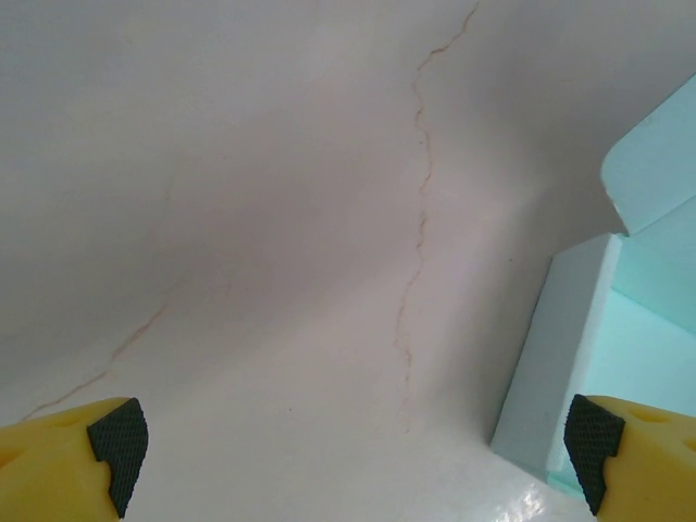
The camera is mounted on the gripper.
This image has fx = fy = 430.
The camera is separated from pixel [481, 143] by 9 in.
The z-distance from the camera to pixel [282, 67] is 8 in.
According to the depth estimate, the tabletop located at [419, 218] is 8 in from the camera.
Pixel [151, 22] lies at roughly 8 in from the camera.
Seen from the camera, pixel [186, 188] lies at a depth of 7 in.
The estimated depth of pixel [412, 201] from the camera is 8 in.
